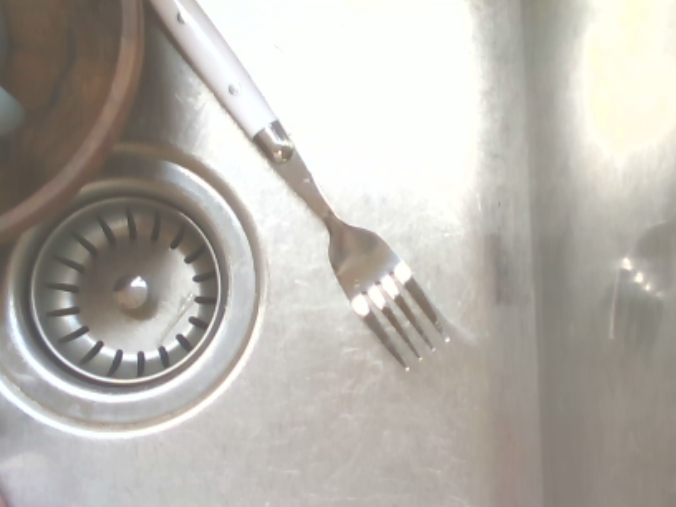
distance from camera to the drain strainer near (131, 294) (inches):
16.9
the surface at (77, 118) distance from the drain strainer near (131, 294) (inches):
3.0
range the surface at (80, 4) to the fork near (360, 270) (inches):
6.1
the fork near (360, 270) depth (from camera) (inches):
16.3
